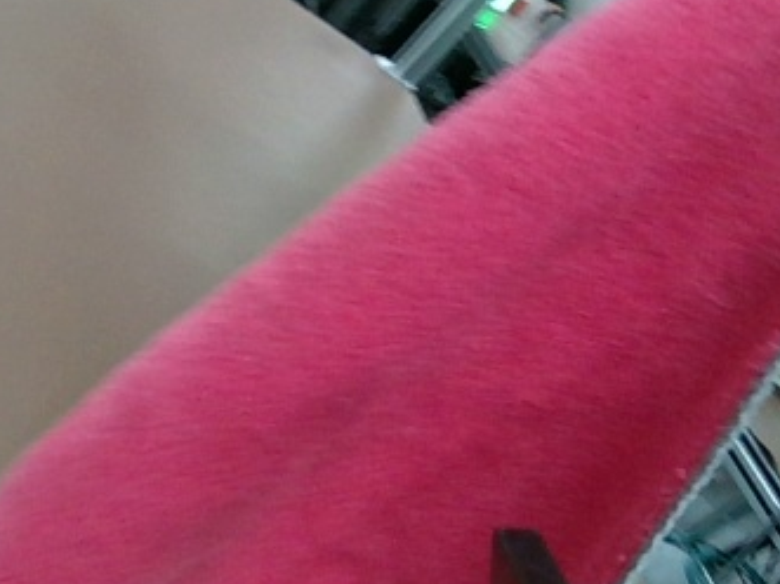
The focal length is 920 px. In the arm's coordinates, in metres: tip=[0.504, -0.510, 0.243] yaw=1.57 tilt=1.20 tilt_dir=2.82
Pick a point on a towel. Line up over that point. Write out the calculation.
Towel: pixel (524, 330)
Spot straight below the gripper: below the picture
Offset right in the picture ≈ 0.054 m
Offset up in the picture ≈ 0.059 m
Picture right, in the arm's axes = (cos(yaw), sin(yaw)) = (cos(1.57), sin(1.57)) = (0.001, 1.000)
Picture up, in the arm's axes = (-sin(yaw), cos(yaw)) = (-1.000, 0.001)
Move = offset right * picture right + offset up * picture up = 0.054 * (0.001, 1.000) + 0.059 * (-1.000, 0.001) = (-0.059, 0.054) m
New position = tip + move = (0.504, -0.510) + (-0.059, 0.054) = (0.445, -0.456) m
Length of the move = sqrt((-0.059)^2 + 0.054^2) = 0.080 m
Lined up before the move (within 0.02 m)? 0.080 >= 0.02, so no
